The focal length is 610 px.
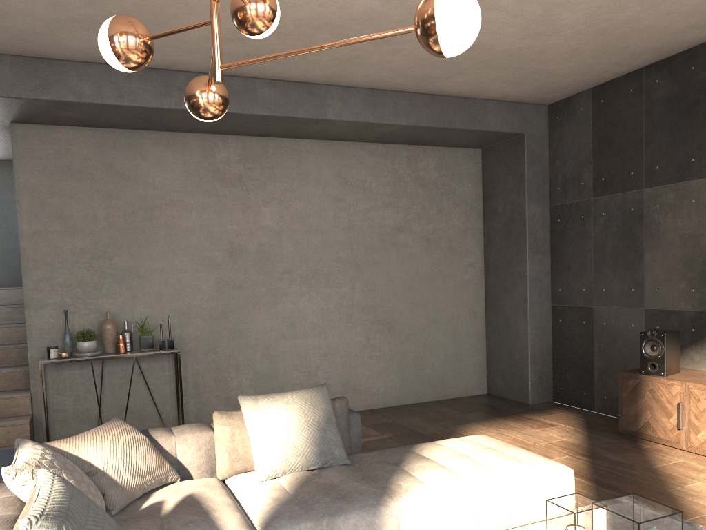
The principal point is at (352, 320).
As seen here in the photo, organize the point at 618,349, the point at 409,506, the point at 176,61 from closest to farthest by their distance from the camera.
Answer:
the point at 409,506 < the point at 176,61 < the point at 618,349

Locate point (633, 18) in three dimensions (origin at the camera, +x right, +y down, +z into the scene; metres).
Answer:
(1.90, -2.04, 4.11)

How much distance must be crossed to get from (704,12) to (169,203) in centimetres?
437

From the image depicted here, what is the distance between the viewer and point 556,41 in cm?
448

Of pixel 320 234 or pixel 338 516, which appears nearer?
pixel 338 516

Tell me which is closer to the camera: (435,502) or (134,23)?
(134,23)

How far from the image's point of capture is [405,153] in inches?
252

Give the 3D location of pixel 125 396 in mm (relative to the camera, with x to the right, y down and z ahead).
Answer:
(-2026, 674, 5431)

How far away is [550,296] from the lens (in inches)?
249

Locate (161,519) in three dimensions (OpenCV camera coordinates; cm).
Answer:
(-83, 86, 263)

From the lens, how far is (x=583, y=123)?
5.77 metres

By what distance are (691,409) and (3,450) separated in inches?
172

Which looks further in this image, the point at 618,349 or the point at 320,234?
the point at 320,234

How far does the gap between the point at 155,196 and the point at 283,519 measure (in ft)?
12.2

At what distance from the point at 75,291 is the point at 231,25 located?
8.61 feet

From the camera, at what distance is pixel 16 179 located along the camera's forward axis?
501 cm

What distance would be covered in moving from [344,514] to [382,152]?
4430 mm

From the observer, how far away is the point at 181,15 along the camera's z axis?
3797mm

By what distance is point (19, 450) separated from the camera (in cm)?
258

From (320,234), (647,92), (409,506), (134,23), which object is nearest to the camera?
(134,23)

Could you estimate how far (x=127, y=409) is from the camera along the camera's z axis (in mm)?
5445

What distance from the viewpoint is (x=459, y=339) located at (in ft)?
22.3

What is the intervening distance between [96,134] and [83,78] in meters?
0.78
